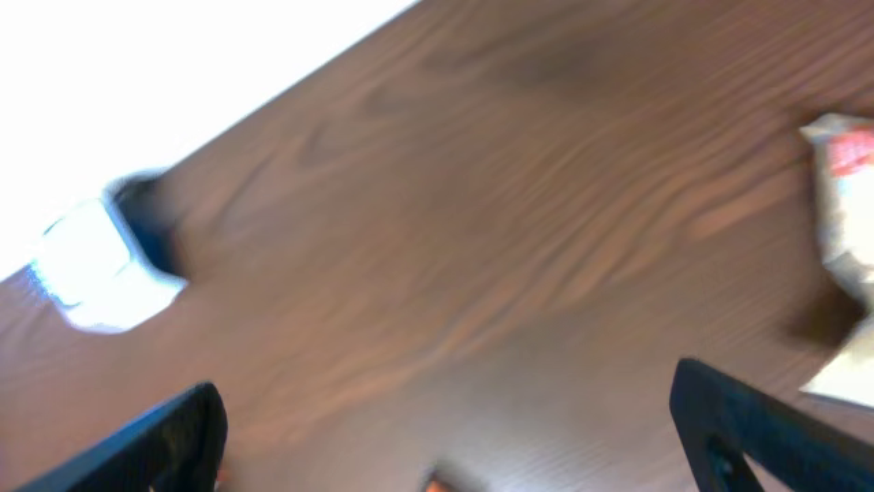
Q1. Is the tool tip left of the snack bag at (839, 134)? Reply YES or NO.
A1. YES.

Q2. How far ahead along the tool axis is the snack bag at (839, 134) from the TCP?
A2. 273 millimetres along the approach axis.

